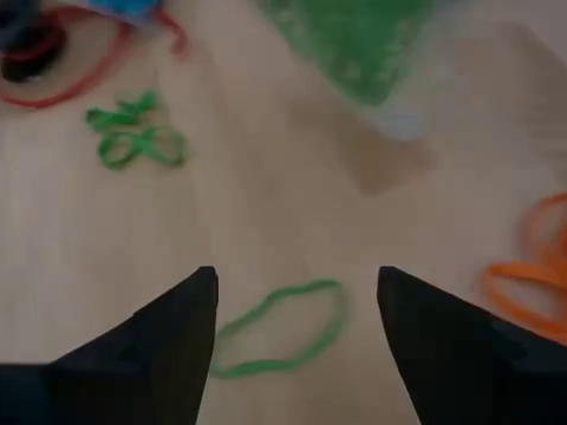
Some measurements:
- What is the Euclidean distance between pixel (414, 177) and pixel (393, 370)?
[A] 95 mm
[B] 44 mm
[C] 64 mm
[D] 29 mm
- A
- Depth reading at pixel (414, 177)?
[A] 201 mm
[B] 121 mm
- A
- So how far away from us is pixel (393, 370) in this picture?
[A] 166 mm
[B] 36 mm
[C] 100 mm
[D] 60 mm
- A
